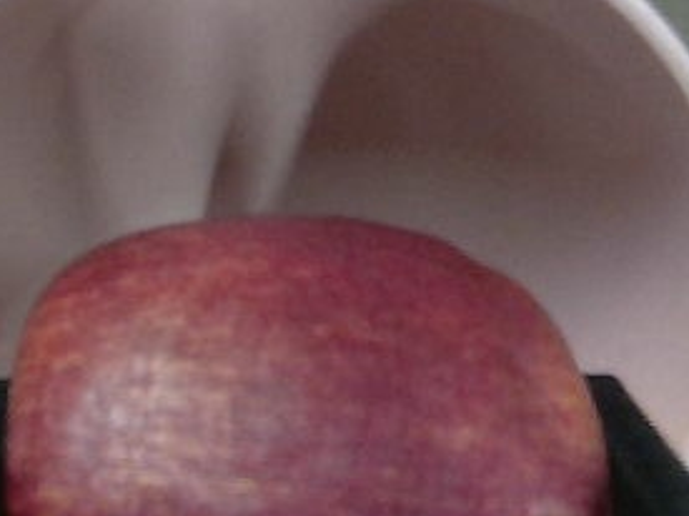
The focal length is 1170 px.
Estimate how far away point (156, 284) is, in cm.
13.4
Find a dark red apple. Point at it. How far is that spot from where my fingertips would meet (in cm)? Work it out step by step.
Where the fingertips would meet: at (292, 438), depth ≈ 15.9 cm
Dark red apple: at (299, 484), depth ≈ 11.9 cm
Forward = object depth - fingertip depth = 11.9 - 15.9 = -4.0 cm
Right of the fingertips ≈ -0.2 cm
Down from the fingertips ≈ -0.5 cm
Distance = sqrt(forward^2 + right^2 + down^2) = sqrt((-4.0)^2 + (-0.2)^2 + (-0.5)^2) = 4.0 cm
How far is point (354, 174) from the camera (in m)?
0.202
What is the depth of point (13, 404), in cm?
13.4
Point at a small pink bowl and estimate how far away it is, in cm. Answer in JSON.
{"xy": [139, 58], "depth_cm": 19.4}
